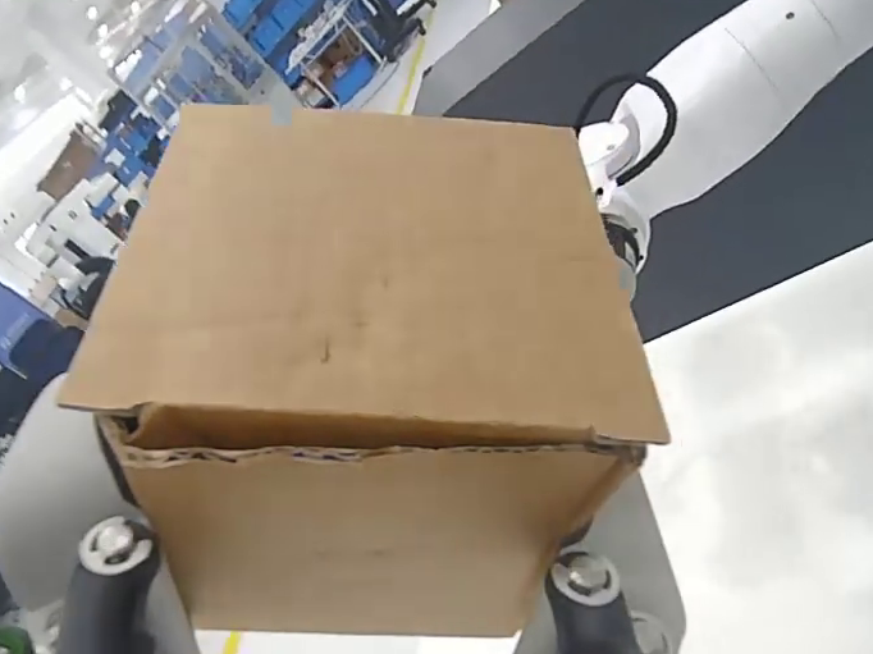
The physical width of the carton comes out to 3.2 in.
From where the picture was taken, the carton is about 3.4 in away.
